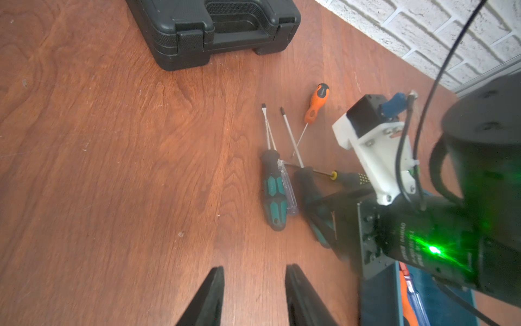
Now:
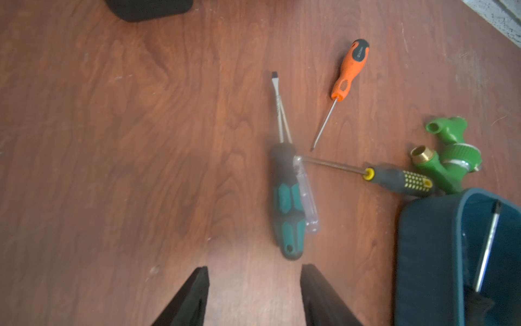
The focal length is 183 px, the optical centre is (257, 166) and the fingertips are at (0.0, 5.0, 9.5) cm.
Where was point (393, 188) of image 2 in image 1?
[352, 185]
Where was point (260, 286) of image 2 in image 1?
[255, 252]
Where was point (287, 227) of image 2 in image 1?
[274, 205]
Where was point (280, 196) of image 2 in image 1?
[269, 185]
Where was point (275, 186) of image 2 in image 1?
[265, 179]
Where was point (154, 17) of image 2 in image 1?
[183, 68]
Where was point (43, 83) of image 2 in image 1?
[113, 107]
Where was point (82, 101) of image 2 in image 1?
[136, 119]
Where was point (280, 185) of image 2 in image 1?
[269, 177]
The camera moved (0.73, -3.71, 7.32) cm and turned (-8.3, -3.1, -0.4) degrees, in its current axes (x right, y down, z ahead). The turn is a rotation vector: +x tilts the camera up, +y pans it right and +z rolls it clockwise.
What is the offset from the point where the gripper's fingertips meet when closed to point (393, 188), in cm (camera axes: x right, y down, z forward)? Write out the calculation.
Match in image 1: (352, 185)
Lens distortion: small
Corrected for the turn = (352, 185) rotated by (8.3, 3.1, 0.4) degrees = (364, 159)
Parallax in x = 364 − 393 = -29 px
Pixels from centre = 364 − 257 = 107 px
Depth = (focal length × move right − pixels from centre × move ahead) / parallax = (183 × 0.73 − 107 × 7.32) / (-29) = (133.59 − 783.24) / (-29) = -649.65 / (-29) = 22.4 cm
Right of the camera ≈ 16.7 cm
Down from the camera ≈ 2.5 cm
Offset = (right, down, depth) − fingertips = (16.7, 2.5, 22.4) − (0.0, 5.0, 9.5) = (16.7, -2.5, 12.9) cm
Would closing now pinch that exact spot? no
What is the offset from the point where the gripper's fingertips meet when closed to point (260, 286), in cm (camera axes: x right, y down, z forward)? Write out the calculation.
Match in image 1: (255, 252)
Lens distortion: small
Corrected for the turn = (255, 252) rotated by (8.3, 3.1, 0.4) degrees = (264, 222)
Parallax in y = 222 − 286 = -64 px
Pixels from centre = 222 − 166 = 56 px
Depth = (focal length × move down − pixels from centre × move ahead) / parallax = (183 × (-3.71) − 56 × 7.32) / (-64) = (-678.93 − 409.92) / (-64) = -1088.85 / (-64) = 17.0 cm
Right of the camera ≈ 0.4 cm
Down from the camera ≈ 10.5 cm
Offset = (right, down, depth) − fingertips = (0.4, 10.5, 17.0) − (0.0, 5.0, 9.5) = (0.4, 5.5, 7.5) cm
Would closing now pinch that exact spot? no
